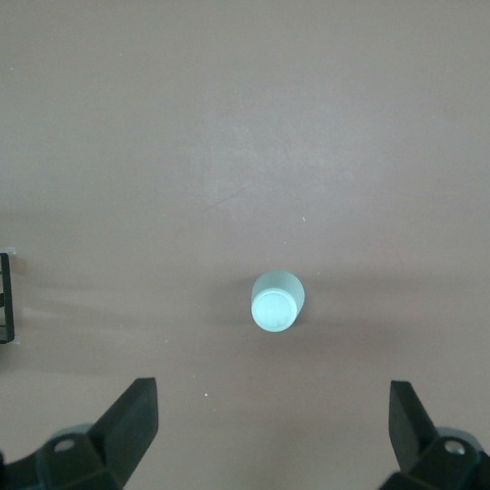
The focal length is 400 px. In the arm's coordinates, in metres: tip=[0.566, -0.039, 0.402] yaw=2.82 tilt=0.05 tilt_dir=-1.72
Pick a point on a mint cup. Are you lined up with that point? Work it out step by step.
Mint cup: pixel (278, 301)
Where the gripper would land: (295, 268)
Offset right in the picture ≈ -0.021 m
Offset up in the picture ≈ -0.030 m
Picture right, in the arm's axes = (cos(yaw), sin(yaw)) = (cos(2.82), sin(2.82)) = (-0.949, 0.316)
Picture up, in the arm's axes = (-sin(yaw), cos(yaw)) = (-0.316, -0.949)
Move = offset right · picture right + offset up · picture up = -0.021 · (-0.949, 0.316) + (-0.030) · (-0.316, -0.949) = (0.029, 0.022) m
Target = tip + move = (0.566, -0.039) + (0.029, 0.022) = (0.595, -0.017) m
Distance to move = √(0.029² + 0.022²) = 0.036 m
Lined up (within 0.02 m)? 0.036 ≥ 0.02, so no
